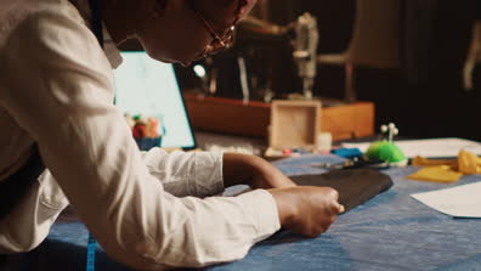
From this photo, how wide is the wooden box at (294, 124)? approximately 0.4 ft
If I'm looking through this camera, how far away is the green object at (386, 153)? approximately 7.5 ft
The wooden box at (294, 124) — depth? approximately 8.7 ft
